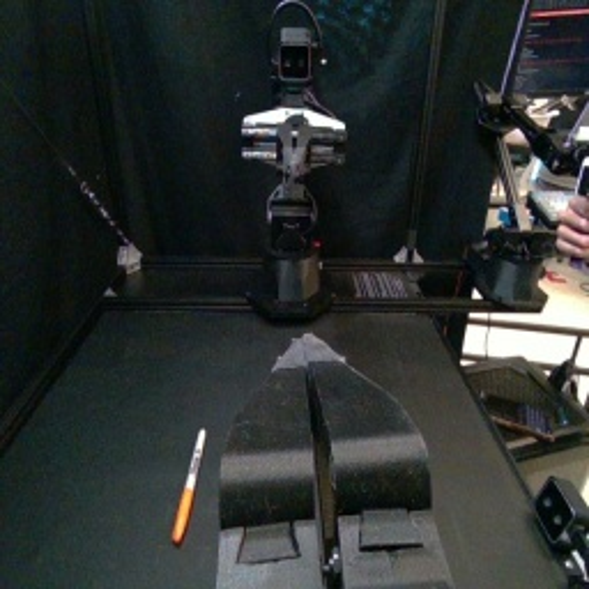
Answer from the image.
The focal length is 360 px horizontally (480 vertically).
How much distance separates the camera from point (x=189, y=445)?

I'd say 52 centimeters.

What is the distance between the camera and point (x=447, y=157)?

Roughly 95 centimeters from the viewpoint.

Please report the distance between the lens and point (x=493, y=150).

The camera is 88 centimeters from point (x=493, y=150).

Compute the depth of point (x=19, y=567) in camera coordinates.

About 40 centimeters.

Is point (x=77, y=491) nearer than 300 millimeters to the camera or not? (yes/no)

no

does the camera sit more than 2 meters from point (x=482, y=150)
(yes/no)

no

